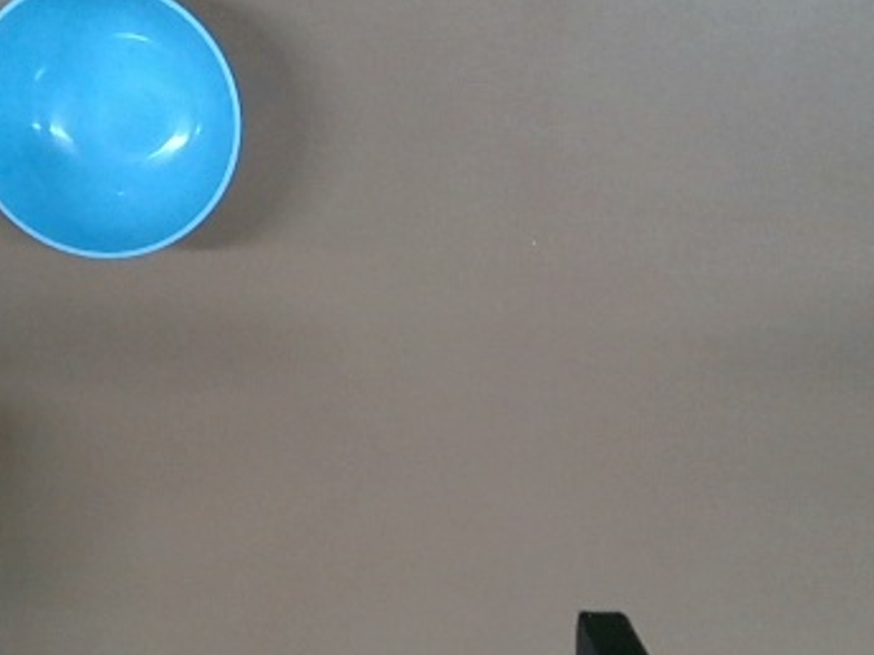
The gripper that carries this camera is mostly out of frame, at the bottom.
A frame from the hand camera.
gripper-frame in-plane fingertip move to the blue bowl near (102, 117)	left 12.4 centimetres, up 10.8 centimetres
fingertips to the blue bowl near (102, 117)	39.9 centimetres
